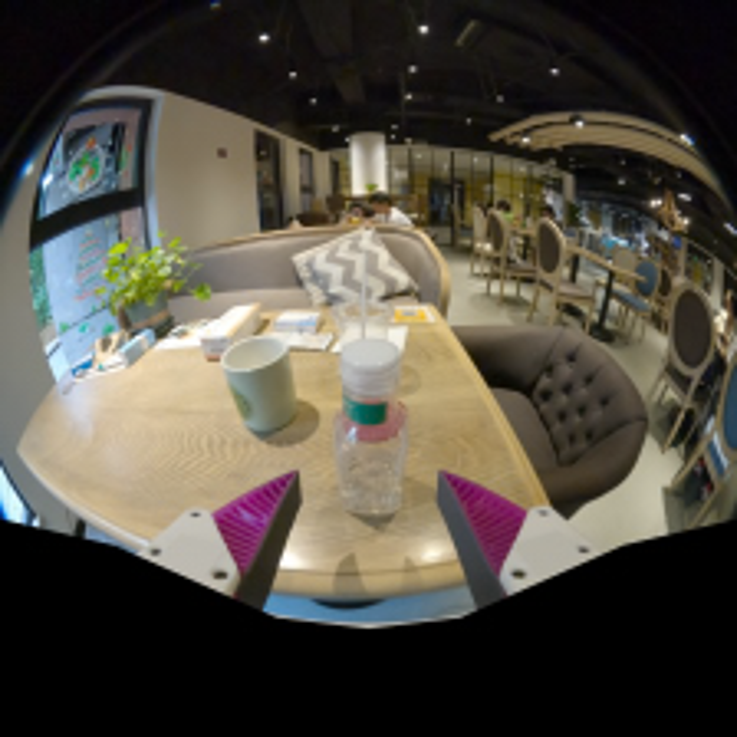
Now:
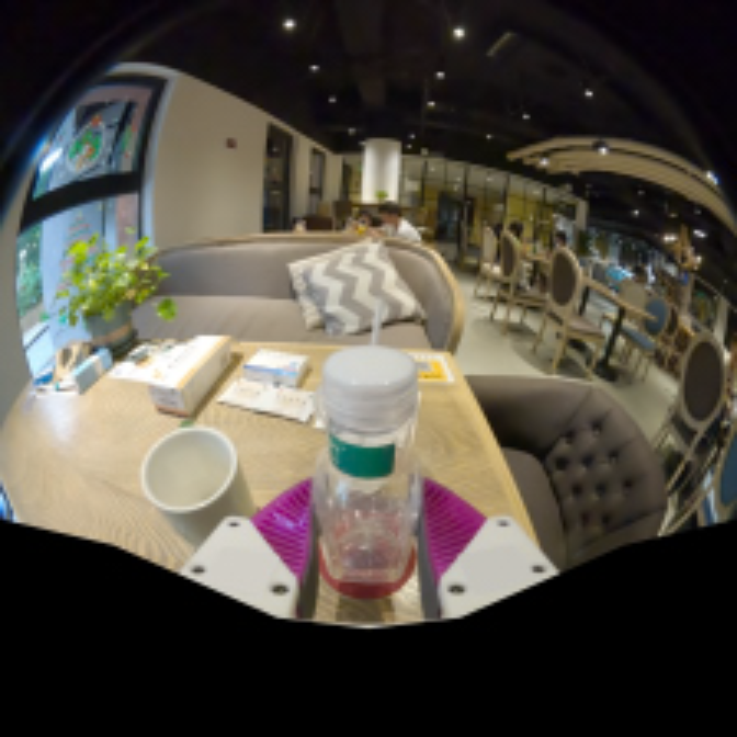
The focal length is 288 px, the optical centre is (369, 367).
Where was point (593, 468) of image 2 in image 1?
[573, 395]
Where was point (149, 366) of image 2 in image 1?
[192, 336]
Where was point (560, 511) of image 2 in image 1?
[550, 437]
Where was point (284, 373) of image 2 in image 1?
[305, 324]
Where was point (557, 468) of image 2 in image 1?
[543, 401]
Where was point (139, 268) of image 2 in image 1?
[175, 261]
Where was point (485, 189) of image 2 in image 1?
[471, 171]
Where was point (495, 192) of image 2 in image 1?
[481, 173]
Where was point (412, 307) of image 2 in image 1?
[406, 282]
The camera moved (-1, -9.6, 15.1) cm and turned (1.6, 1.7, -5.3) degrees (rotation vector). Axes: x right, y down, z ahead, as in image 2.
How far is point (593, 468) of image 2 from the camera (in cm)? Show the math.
In image 1: (573, 395)
Lens distortion: too large to triangulate
Depth ~ 47.2 cm
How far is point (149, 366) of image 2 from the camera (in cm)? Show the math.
In image 1: (192, 336)
Lens distortion: too large to triangulate
Depth ~ 44.1 cm
